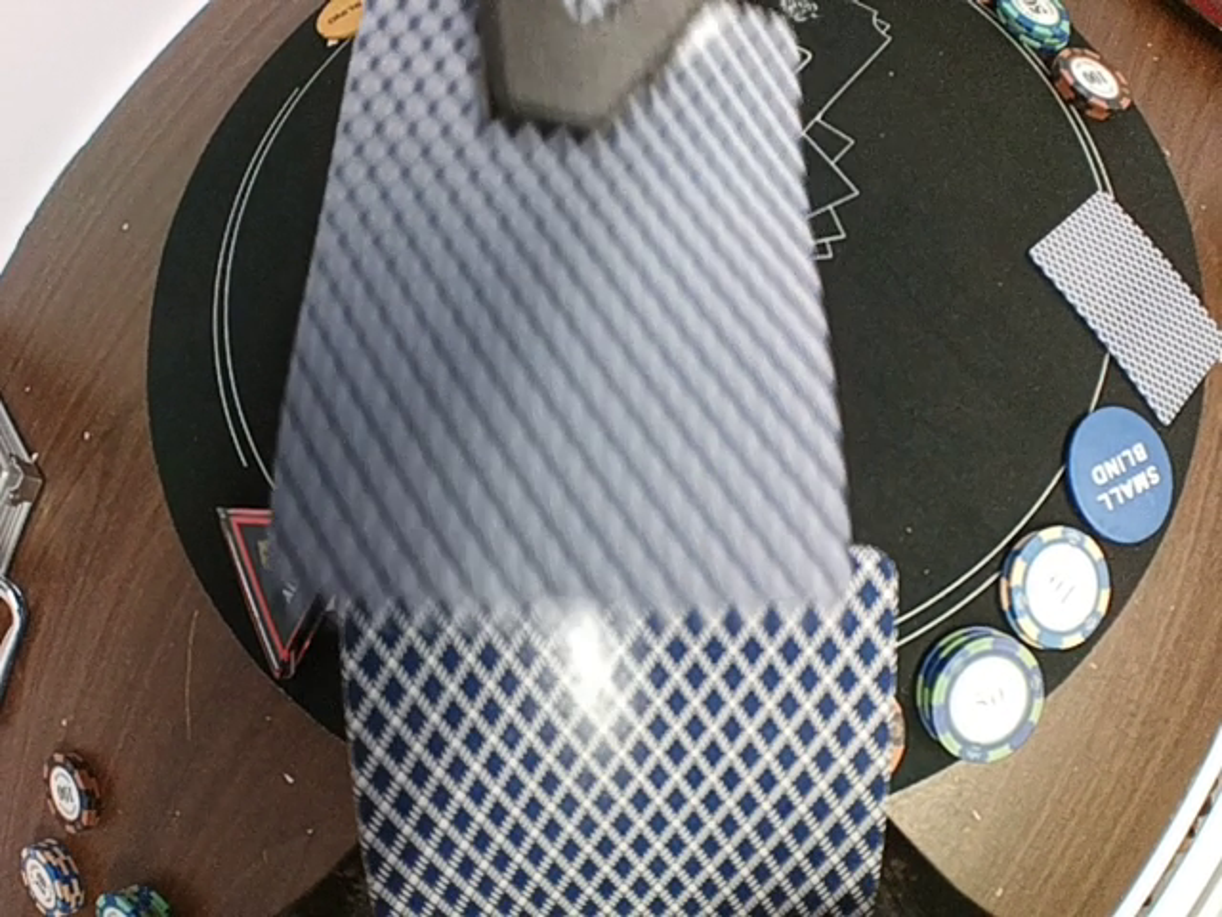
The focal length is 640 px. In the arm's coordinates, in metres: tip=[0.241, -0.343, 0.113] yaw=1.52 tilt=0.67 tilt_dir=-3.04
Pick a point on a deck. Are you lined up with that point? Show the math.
Deck: at (611, 765)
Where the gripper would land if lowered vertically: (634, 810)
Offset right in the picture ≈ 0.002 m
Offset up in the picture ≈ 0.016 m
Picture right, in the arm's axes = (cos(yaw), sin(yaw)) = (cos(1.52), sin(1.52)) = (0.051, 0.999)
Picture up, in the arm's axes = (-sin(yaw), cos(yaw)) = (-0.999, 0.051)
Move = offset right × picture right + offset up × picture up = 0.002 × (0.051, 0.999) + 0.016 × (-0.999, 0.051) = (-0.016, 0.003) m
New position = tip + move = (0.241, -0.343) + (-0.016, 0.003) = (0.225, -0.340) m
Length of the move = √((-0.016)² + 0.003²) = 0.016 m
Lined up (within 0.02 m)? 0.016 < 0.02, so yes
